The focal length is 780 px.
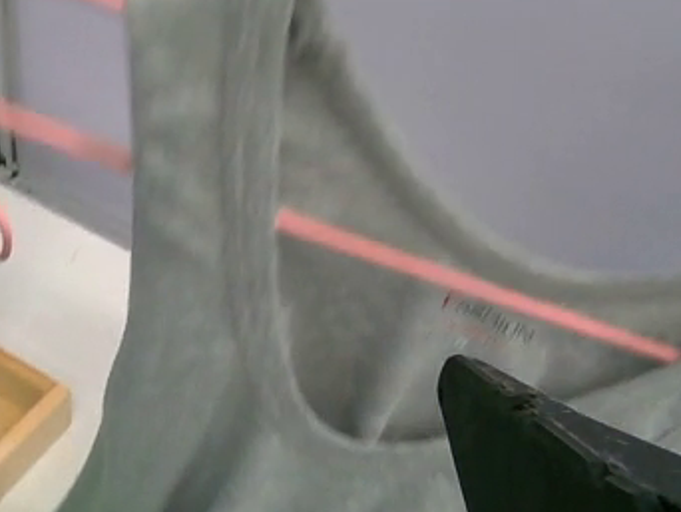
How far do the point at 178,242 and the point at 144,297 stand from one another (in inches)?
1.19

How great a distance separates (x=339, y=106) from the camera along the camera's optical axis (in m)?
0.21

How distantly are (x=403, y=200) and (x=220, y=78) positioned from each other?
0.226 ft

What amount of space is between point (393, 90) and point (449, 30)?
0.08 m

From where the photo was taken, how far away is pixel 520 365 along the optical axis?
0.29 m

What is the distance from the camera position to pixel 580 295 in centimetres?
26.6

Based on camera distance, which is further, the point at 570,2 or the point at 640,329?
the point at 570,2

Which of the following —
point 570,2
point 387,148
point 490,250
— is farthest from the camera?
point 570,2

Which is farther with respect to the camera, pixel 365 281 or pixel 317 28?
pixel 365 281

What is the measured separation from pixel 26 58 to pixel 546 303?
2.627 ft

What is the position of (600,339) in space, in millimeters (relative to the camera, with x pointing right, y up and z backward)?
(88, -29, -279)

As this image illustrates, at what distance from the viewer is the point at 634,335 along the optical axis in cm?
27.7

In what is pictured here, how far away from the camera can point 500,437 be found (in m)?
0.13

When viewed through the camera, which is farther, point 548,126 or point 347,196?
point 548,126

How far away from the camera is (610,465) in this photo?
0.10m

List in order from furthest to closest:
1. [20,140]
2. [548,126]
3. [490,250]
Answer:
1. [20,140]
2. [548,126]
3. [490,250]

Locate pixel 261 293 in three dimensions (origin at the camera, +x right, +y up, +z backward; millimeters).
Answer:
(-25, -12, -245)

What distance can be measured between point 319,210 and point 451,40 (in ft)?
1.55

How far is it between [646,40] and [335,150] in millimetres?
465

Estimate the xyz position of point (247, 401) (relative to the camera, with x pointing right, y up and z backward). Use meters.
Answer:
(-0.035, -0.055, -0.289)

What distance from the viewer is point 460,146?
28.34 inches

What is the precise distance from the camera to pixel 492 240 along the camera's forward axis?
250 mm

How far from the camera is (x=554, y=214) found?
721mm
